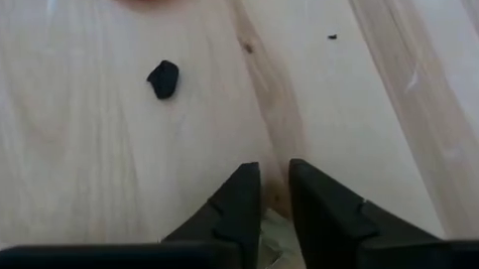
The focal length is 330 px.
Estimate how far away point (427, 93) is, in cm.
11.3
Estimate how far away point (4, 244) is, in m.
0.094
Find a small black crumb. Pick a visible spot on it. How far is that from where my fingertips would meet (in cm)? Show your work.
Where the fingertips would meet: at (272, 170), depth ~ 11.0 cm
Small black crumb: at (163, 80), depth ~ 10.4 cm
Ahead = object depth - fingertip depth = 10.4 - 11.0 = -0.6 cm
Right of the fingertips ~ -3.5 cm
Down from the fingertips ~ -3.0 cm
Distance = sqrt(ahead**2 + right**2 + down**2) = sqrt((-0.6)**2 + (-3.5)**2 + (-3.0)**2) = 4.6 cm
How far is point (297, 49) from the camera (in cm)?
11.1
